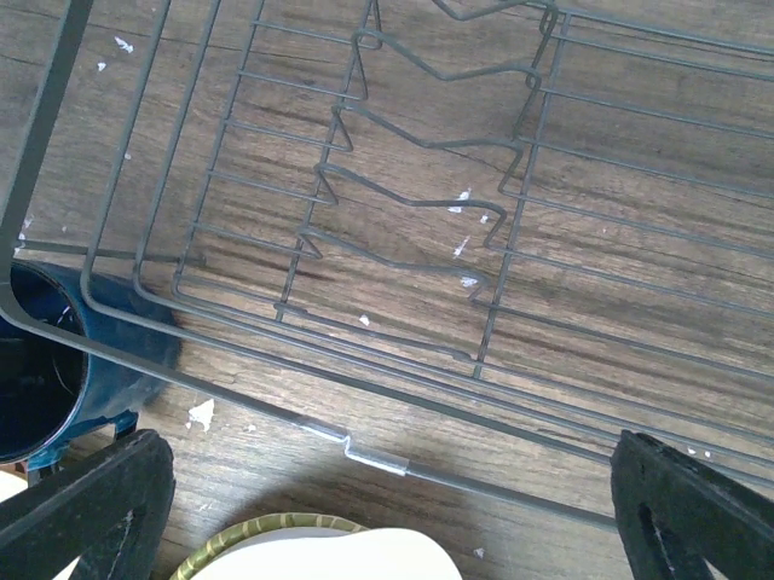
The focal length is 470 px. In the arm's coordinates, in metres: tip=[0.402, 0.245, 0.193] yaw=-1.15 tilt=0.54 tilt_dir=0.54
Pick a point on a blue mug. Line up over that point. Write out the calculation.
Blue mug: at (61, 392)
Spot straight below the gripper: (414, 380)
Gap right in the image ≈ -0.180 m
Gap up in the image ≈ -0.005 m
Image right, in the arm's axes = (cos(yaw), sin(yaw)) = (cos(-1.15), sin(-1.15)) = (0.408, -0.913)
Image up, in the arm's axes = (-sin(yaw), cos(yaw)) = (0.913, 0.408)
Move = gap right × image right + gap up × image up = -0.180 × (0.408, -0.913) + (-0.005) × (0.913, 0.408) = (-0.078, 0.162) m
Goal = tip + move = (0.402, 0.245) + (-0.078, 0.162) = (0.324, 0.407) m
Length of the move = √((-0.078)² + 0.162²) = 0.180 m
Already lined up (within 0.02 m)? 0.180 ≥ 0.02, so no
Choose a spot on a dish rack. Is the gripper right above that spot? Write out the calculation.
Dish rack: at (512, 393)
Spot straight below the gripper: (414, 380)
Gap right in the image ≈ 0.054 m
Gap up in the image ≈ -0.007 m
Image right, in the arm's axes = (cos(yaw), sin(yaw)) = (cos(-1.15), sin(-1.15)) = (0.408, -0.913)
Image up, in the arm's axes = (-sin(yaw), cos(yaw)) = (0.913, 0.408)
Move = gap right × image right + gap up × image up = 0.054 × (0.408, -0.913) + (-0.007) × (0.913, 0.408) = (0.016, -0.052) m
Goal = tip + move = (0.402, 0.245) + (0.016, -0.052) = (0.418, 0.193) m
Length of the move = √(0.016² + (-0.052)²) = 0.054 m
Lined up (within 0.02 m)? 0.054 ≥ 0.02, so no
